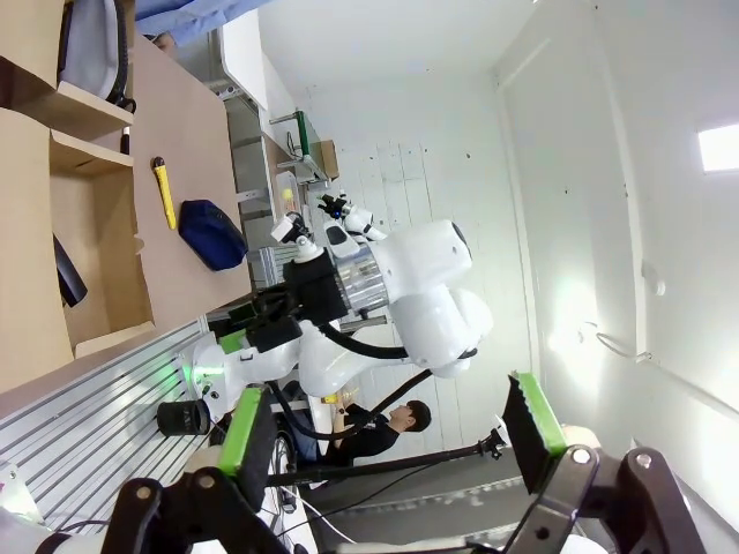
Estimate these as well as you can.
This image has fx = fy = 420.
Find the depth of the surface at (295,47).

About 108.1 in

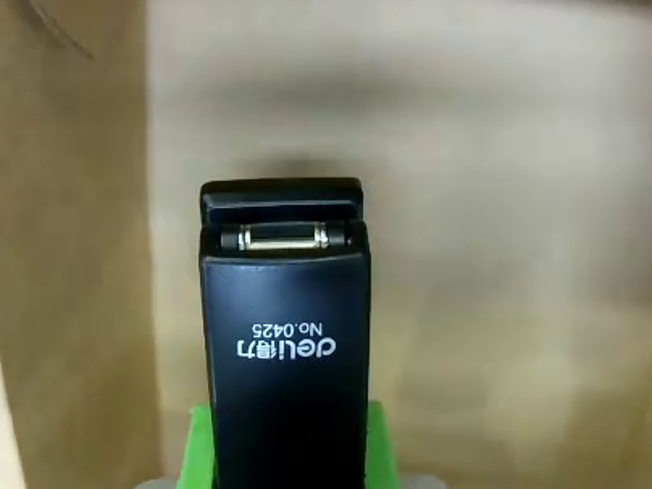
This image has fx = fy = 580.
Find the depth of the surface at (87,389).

About 6.5 in

